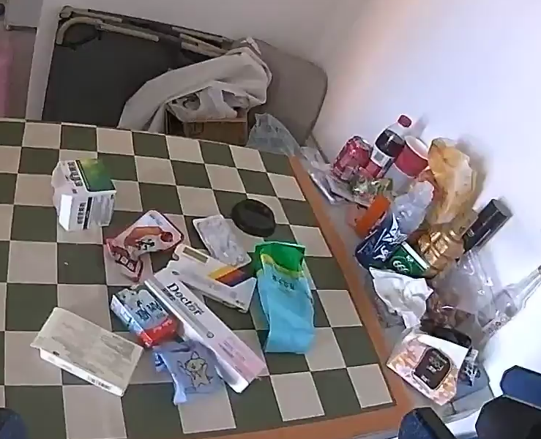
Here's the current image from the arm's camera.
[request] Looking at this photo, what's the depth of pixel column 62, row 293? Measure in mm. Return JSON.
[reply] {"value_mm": 599}
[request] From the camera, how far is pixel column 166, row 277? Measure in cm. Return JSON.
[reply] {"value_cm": 67}
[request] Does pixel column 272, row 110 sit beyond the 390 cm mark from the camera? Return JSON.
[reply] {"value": false}
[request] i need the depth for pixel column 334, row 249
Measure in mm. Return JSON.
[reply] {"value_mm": 960}
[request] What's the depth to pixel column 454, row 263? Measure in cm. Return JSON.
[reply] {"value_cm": 94}
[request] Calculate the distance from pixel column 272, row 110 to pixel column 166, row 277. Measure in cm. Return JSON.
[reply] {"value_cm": 103}
